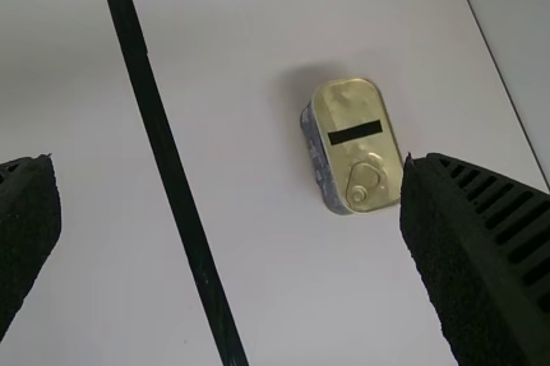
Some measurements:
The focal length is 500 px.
Question: From the image, estimate how long the gold-lidded tin really is. (Unit: meters)
Answer: 0.099 m

